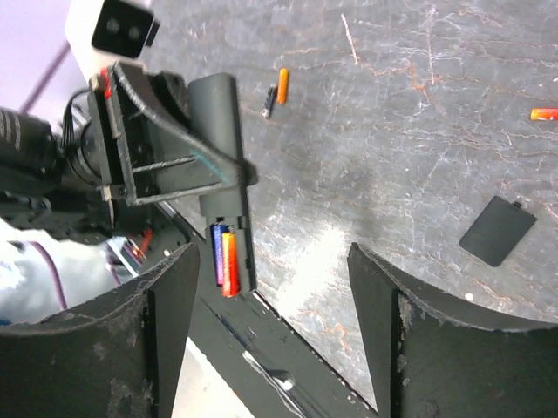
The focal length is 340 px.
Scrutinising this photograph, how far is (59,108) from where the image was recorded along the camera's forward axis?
2.067 ft

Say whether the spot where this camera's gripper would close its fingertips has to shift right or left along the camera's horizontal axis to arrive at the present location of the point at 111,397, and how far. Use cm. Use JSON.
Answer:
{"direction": "left", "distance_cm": 3.3}

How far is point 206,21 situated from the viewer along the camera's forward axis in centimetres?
50.7

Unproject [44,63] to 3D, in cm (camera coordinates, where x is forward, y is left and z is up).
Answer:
(57.0, 39.5, 24.8)

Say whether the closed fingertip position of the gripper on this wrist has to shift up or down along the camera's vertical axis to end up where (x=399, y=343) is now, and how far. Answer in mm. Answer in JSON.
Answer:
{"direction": "down", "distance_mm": 18}

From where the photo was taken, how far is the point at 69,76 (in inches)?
23.99

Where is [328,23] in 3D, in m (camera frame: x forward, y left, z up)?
(0.412, -0.062, 0.226)

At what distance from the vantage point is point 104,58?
9.95 inches

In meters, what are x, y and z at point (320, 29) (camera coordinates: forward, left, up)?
(0.416, -0.053, 0.222)

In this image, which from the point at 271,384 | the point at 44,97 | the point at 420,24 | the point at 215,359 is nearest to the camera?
the point at 420,24

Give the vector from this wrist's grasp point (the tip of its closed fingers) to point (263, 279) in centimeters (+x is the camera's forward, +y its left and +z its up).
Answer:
(27.1, 1.5, -6.8)

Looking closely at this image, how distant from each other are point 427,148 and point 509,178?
0.078 metres

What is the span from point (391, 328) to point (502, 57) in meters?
0.340

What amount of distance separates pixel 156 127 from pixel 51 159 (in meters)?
0.103

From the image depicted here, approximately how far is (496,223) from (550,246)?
45mm

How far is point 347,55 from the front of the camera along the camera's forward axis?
39.6cm

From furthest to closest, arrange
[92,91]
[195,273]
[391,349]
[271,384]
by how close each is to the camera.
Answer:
[271,384] → [92,91] → [195,273] → [391,349]

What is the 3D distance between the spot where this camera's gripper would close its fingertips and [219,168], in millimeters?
90

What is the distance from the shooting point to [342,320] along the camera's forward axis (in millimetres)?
370

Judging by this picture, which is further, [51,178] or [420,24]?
[420,24]

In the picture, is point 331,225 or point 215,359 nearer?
point 331,225

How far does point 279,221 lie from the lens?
1.371 ft

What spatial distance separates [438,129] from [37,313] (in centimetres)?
73.5

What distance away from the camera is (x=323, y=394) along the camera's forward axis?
370 millimetres

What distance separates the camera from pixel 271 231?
0.421 meters

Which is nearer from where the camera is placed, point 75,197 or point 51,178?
point 51,178

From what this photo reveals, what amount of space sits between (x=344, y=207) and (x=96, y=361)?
33.6 centimetres
